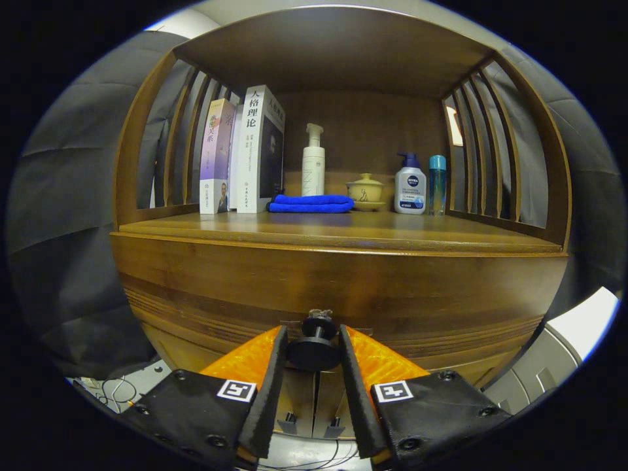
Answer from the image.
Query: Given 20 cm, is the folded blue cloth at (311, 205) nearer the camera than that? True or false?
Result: false
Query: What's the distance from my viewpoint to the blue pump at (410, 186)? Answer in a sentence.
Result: From where the picture was taken, the blue pump at (410, 186) is about 36.9 cm away.
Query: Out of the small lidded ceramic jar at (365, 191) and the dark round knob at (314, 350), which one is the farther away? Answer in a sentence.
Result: Of the small lidded ceramic jar at (365, 191) and the dark round knob at (314, 350), the one sitting further away is the small lidded ceramic jar.
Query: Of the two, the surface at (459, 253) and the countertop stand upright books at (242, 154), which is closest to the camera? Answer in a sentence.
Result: Between the surface at (459, 253) and the countertop stand upright books at (242, 154), the one that comes first in depth is the surface at (459, 253).
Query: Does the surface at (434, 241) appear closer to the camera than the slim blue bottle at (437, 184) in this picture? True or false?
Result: true
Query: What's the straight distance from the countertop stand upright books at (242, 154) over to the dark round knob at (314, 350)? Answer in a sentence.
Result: The Euclidean distance from the countertop stand upright books at (242, 154) to the dark round knob at (314, 350) measures 31.1 cm.
